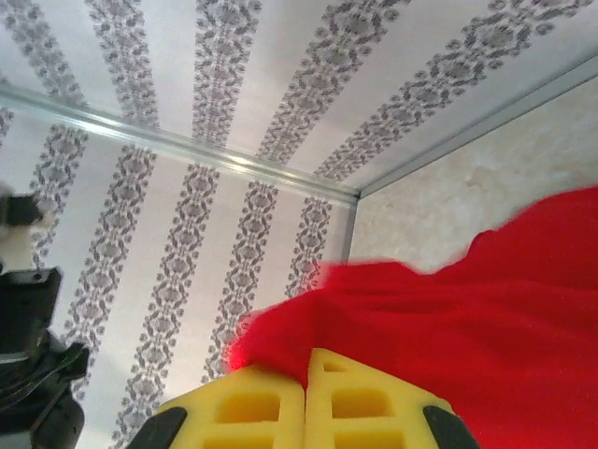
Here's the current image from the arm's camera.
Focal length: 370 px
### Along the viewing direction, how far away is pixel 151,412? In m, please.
0.702 m

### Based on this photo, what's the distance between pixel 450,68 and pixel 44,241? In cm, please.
74.0 cm

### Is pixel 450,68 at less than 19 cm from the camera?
No

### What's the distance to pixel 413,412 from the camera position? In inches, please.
2.4 in

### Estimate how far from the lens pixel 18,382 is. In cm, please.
26.2 cm

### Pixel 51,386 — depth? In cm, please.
30.2 cm

